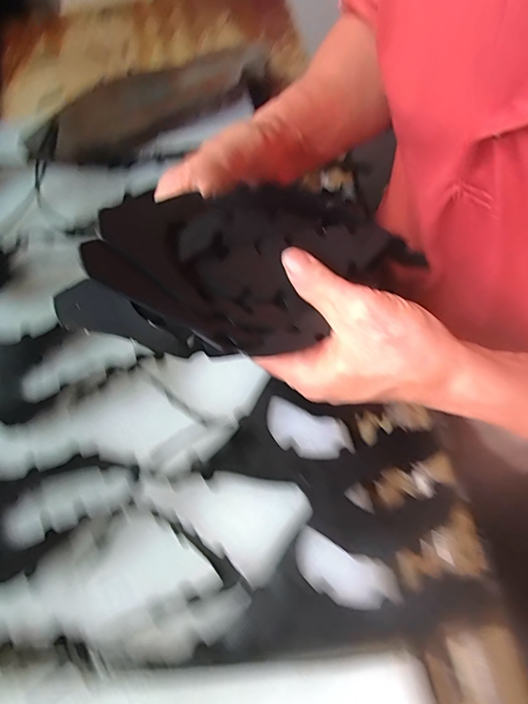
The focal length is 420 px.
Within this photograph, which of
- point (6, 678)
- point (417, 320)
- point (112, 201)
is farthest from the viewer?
point (112, 201)

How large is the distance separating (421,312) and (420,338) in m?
0.015

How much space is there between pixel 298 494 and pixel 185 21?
655 mm

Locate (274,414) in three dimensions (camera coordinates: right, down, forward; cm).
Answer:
(0.9, 5.4, 36.1)

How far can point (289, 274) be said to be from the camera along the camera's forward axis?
0.842 feet

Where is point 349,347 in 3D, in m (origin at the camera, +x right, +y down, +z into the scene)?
(0.047, -0.002, 0.228)

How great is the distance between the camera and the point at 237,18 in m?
0.586

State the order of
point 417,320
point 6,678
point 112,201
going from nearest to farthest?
point 417,320, point 6,678, point 112,201

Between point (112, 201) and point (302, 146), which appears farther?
point (112, 201)

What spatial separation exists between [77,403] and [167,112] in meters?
0.342

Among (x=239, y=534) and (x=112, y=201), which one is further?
(x=112, y=201)

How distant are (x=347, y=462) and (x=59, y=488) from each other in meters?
0.232

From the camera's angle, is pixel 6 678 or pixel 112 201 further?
pixel 112 201

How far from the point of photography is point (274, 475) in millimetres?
346

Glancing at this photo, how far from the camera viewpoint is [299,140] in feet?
1.010

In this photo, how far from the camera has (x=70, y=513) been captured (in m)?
0.333

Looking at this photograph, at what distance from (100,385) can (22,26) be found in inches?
23.95

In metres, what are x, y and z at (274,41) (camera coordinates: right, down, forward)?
(0.014, -0.420, 0.566)

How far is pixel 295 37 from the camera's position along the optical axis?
586mm

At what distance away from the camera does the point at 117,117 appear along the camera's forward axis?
48.1 centimetres

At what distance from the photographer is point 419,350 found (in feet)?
0.721

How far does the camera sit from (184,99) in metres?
0.483

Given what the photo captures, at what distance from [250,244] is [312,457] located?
0.186 metres
